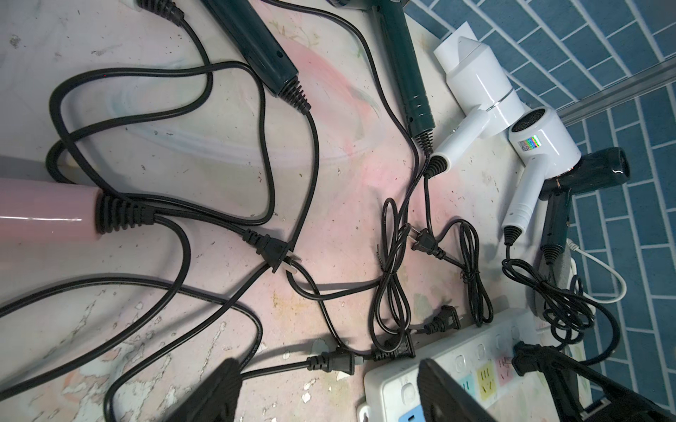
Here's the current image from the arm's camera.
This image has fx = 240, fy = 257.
what depth is the loose plug @ x=335, y=362 at
204mm.
Which is at less depth: pixel x=252, y=147 or pixel x=498, y=25?
Pixel x=252, y=147.
Which object has the greater depth, pixel x=584, y=48 or pixel x=277, y=147?
Pixel x=584, y=48.
distance from camera to pixel x=85, y=207?
137mm.
Find the distance between pixel x=579, y=127 and the camera.
569mm.
How far away does pixel x=52, y=344 sit from the point where this was shot?
142mm.
For the log: distance between pixel x=277, y=147 and the loose plug @ x=335, y=362?
192mm.
How far is pixel x=498, y=25 from pixel x=85, y=207?
581mm.
